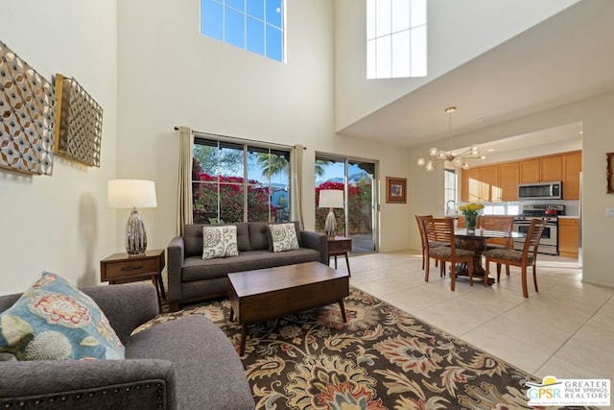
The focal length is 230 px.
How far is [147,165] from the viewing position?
326 centimetres

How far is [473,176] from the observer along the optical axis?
661cm

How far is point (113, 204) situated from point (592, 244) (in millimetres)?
6070

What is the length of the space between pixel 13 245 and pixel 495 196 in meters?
8.35

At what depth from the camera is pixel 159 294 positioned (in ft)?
8.85

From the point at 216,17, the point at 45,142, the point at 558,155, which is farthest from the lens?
the point at 558,155

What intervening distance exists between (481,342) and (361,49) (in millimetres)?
4453

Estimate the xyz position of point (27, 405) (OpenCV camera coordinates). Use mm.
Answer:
(-655, 470, 546)

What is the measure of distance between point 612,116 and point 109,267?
20.7 feet

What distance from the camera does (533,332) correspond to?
1971 mm

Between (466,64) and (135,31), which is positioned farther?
(135,31)

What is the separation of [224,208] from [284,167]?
1.33m

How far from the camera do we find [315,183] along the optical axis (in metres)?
4.61

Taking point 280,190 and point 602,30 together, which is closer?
point 602,30

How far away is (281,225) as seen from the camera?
360cm

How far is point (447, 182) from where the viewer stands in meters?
6.45

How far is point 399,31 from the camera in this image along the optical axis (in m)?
3.46

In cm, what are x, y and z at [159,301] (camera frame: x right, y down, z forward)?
(-165, 108, 262)

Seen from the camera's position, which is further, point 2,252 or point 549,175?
point 549,175

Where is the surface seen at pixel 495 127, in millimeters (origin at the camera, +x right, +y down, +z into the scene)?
(3500, -1443, 4328)

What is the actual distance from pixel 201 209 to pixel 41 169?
2149 mm

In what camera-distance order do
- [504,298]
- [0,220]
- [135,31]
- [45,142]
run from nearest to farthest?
[0,220] → [45,142] → [504,298] → [135,31]

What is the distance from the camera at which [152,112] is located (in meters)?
3.28
